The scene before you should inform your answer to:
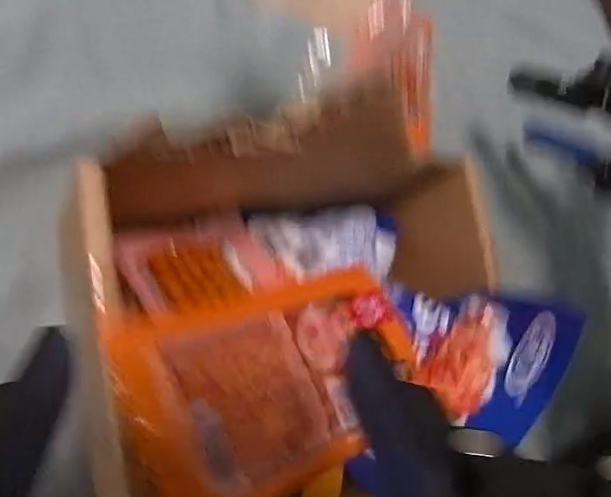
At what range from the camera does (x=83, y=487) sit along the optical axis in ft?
0.615

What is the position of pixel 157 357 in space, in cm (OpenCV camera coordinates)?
(-4.0, 3.1, 14.1)

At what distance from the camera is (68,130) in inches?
8.40

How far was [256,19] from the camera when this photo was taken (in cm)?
27.8

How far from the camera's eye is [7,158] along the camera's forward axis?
0.197 meters

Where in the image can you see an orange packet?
(252, 394)

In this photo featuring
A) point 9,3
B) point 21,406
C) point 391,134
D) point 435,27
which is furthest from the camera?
point 435,27

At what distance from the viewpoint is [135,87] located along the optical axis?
234mm

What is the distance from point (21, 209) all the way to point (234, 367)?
11.7cm

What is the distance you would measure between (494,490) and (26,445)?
0.076 m

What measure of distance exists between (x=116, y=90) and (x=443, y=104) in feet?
0.685

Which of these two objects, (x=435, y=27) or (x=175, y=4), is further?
(x=435, y=27)

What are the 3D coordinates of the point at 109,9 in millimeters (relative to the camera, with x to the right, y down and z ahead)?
(-96, -120, 235)

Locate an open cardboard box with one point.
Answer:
(89, 300)

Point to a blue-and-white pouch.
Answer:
[519, 360]

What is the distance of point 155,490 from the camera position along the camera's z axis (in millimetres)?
132

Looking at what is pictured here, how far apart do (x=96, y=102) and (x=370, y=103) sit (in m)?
0.132

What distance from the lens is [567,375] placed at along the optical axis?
0.347 m

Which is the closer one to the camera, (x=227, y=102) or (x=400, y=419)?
(x=400, y=419)

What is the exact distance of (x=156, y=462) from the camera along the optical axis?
131mm
